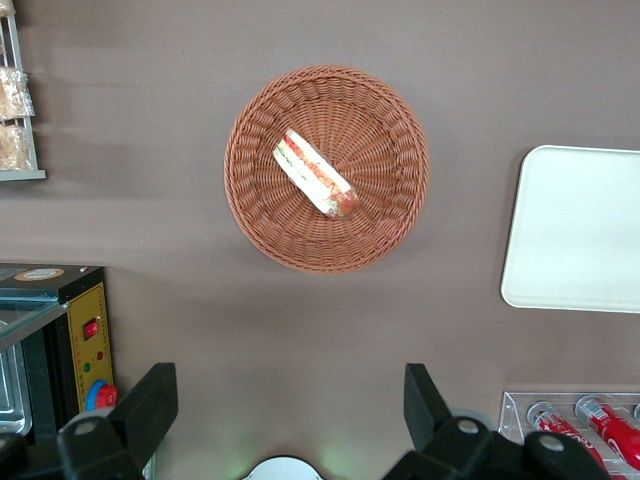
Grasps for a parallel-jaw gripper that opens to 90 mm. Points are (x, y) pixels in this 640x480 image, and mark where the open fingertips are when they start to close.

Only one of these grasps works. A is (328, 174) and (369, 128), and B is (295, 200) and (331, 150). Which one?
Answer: B

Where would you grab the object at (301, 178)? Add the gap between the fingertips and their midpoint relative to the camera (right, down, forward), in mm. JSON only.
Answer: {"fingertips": [[296, 201], [334, 151]], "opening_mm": 84, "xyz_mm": [-10, -91, 520]}

